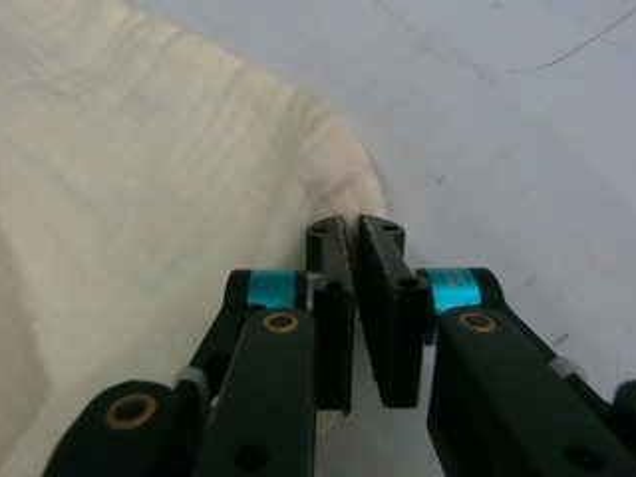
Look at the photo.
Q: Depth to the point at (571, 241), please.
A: 10.8 cm
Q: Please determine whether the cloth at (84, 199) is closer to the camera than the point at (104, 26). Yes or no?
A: Yes
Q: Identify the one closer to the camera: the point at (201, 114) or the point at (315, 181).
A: The point at (315, 181)
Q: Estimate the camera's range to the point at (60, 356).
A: 11.1 cm
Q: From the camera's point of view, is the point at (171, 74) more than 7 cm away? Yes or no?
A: Yes
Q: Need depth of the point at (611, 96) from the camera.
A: 12.1 cm
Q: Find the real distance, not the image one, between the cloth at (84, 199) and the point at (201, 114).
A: 4.4 cm
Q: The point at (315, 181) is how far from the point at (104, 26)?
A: 11.3 cm
